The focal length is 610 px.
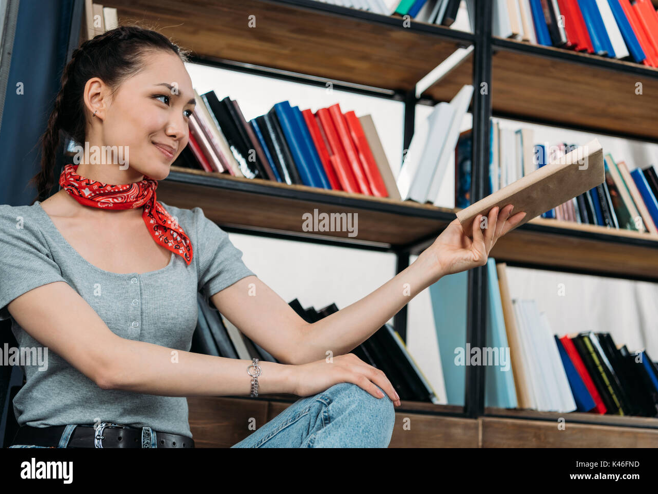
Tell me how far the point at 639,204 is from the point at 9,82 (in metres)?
1.67

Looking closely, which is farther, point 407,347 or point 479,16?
point 407,347

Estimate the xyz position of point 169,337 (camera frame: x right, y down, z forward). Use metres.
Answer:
(-0.28, 0.16, 1.09)

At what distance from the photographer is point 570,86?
6.17ft

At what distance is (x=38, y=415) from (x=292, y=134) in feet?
2.88

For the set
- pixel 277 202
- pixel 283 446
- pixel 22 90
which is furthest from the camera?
pixel 277 202

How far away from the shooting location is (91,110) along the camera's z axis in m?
1.14

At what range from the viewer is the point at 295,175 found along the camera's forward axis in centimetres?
153

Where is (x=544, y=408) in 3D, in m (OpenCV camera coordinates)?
(0.57, 0.43, 1.61)

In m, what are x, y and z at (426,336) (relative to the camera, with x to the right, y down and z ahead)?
(0.33, 0.30, 2.03)

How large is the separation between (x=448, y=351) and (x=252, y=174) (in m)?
0.74

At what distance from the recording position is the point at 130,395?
3.33 feet

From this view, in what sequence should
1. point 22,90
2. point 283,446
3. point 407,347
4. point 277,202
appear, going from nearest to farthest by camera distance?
1. point 283,446
2. point 22,90
3. point 277,202
4. point 407,347

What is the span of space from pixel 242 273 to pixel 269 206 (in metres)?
0.42

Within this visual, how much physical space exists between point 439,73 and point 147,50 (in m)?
1.02

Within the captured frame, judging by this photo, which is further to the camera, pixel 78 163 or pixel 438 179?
pixel 438 179

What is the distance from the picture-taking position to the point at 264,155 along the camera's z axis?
59.6 inches

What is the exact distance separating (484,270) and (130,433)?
3.27 ft

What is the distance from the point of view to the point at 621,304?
2176 millimetres

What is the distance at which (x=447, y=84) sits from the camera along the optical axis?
1.88 metres

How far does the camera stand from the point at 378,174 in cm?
160

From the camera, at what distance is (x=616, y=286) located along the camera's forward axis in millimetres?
2178

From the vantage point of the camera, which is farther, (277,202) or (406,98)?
(406,98)
